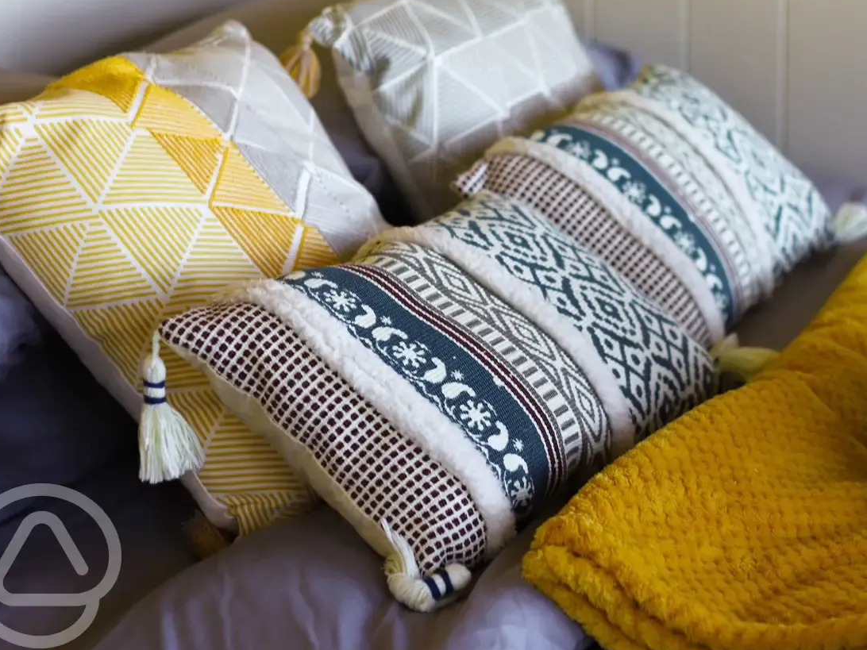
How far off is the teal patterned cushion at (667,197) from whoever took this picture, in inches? About 89.5 inches.
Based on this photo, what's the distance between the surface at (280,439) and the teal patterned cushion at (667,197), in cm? About 55.5 centimeters.
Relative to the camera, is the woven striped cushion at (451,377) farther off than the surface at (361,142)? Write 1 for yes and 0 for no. 0
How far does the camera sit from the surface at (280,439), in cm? About 184.6 centimeters.
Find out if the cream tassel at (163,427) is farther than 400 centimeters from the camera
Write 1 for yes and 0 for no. 0
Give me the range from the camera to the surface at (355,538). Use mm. About 1825 millimeters.
